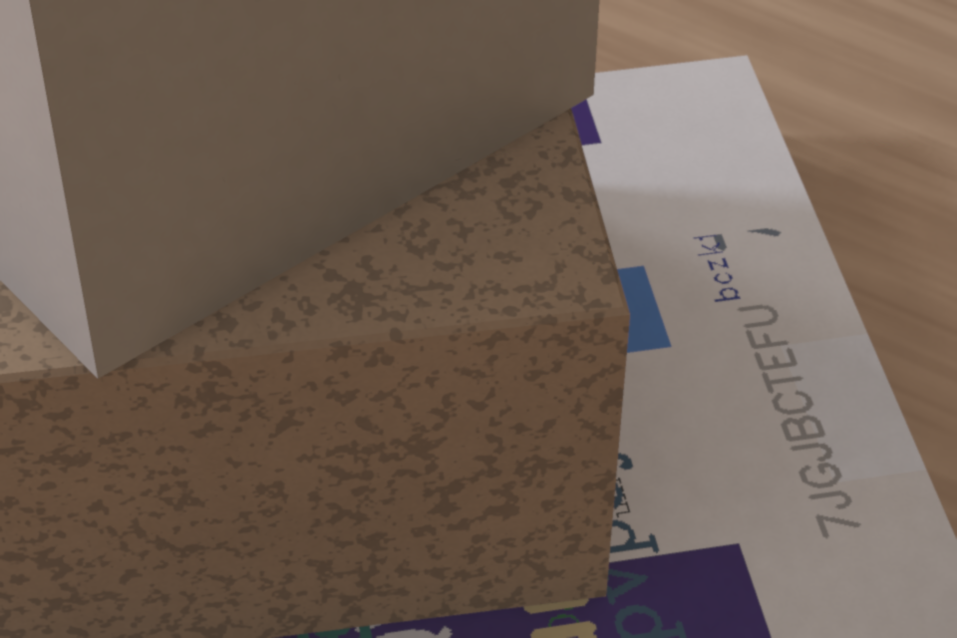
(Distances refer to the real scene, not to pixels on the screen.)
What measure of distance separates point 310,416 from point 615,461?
0.05m

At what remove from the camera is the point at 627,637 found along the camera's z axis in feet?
1.05

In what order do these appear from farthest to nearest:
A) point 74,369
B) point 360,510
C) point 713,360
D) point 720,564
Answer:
point 713,360 → point 720,564 → point 360,510 → point 74,369

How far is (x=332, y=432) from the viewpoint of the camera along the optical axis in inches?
11.36

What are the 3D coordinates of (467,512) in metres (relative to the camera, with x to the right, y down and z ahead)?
(-0.002, 0.028, 0.306)

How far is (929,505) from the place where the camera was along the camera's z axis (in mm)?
340

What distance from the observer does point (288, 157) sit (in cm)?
27.0

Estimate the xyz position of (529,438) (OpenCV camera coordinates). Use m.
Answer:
(0.007, 0.017, 0.296)

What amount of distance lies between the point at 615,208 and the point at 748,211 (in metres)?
0.02

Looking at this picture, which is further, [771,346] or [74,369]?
[771,346]

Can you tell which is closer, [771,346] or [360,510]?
[360,510]

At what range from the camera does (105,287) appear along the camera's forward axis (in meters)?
0.26

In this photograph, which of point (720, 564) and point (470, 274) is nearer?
point (470, 274)

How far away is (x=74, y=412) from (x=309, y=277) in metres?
0.04

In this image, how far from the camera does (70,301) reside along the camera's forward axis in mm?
264

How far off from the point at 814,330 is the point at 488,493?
0.09m

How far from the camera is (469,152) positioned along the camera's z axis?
0.30m

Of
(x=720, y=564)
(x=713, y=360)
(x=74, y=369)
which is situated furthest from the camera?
(x=713, y=360)

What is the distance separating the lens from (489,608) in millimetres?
324

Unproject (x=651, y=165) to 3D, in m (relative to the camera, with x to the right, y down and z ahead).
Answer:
(0.032, -0.029, 0.395)

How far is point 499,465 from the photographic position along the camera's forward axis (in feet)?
0.98

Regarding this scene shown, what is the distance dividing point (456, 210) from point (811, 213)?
0.371 feet
